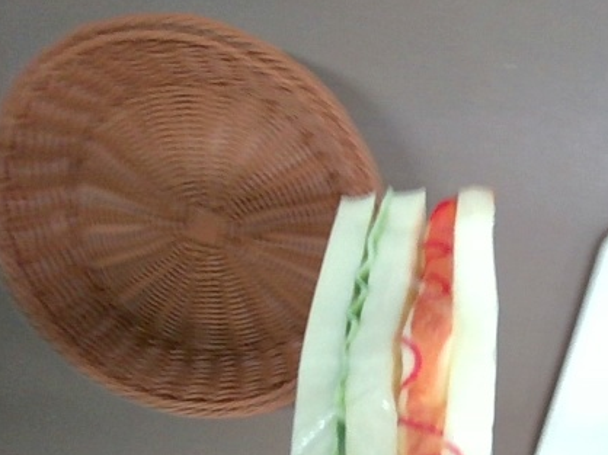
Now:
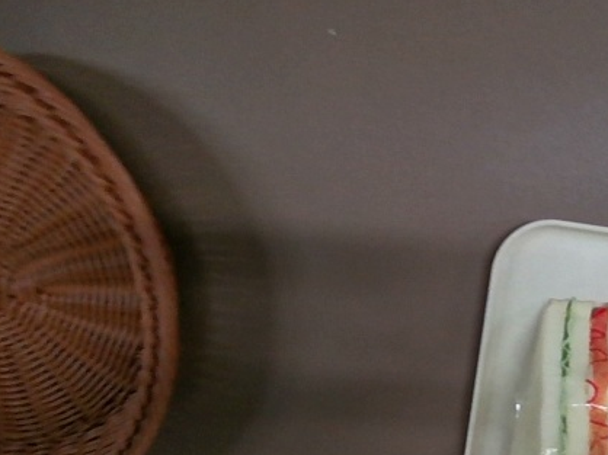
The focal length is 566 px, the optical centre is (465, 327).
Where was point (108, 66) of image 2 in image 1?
[333, 68]
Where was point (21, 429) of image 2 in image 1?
[215, 343]
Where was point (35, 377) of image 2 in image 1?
[237, 303]
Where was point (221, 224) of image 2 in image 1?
hidden
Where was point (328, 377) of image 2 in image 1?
hidden
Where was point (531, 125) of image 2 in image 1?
out of view
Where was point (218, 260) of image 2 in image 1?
hidden
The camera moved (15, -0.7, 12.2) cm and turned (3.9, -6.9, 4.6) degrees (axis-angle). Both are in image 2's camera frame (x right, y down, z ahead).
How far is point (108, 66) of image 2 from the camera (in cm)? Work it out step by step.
Same point in image 1: (333, 68)
Lens distortion: small
Without the rotation = (333, 68) rotated by (-3.9, 6.9, -4.6) degrees = (388, 126)
Disparity in x = 388 - 108 = 280 px
Pixels from centre = 388 - 465 = -77 px
Depth = (focal length × move right - pixels from centre × move ahead) / disparity = (566 × 15 - (-77) × 12.2) / 280 = (8490 - (-939.4)) / 280 = 9429.4 / 280 = 33.7 cm
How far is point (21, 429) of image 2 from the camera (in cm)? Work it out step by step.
Same point in image 1: (215, 343)
Lens distortion: small
Without the rotation = (215, 343) rotated by (-3.9, 6.9, -4.6) degrees = (295, 397)
Disparity in x = 295 - 21 = 274 px
Pixels from centre = 295 - 465 = -170 px
Depth = (focal length × move right - pixels from centre × move ahead) / disparity = (566 × 15 - (-170) × 12.2) / 274 = (8490 - (-2074)) / 274 = 10564 / 274 = 38.6 cm
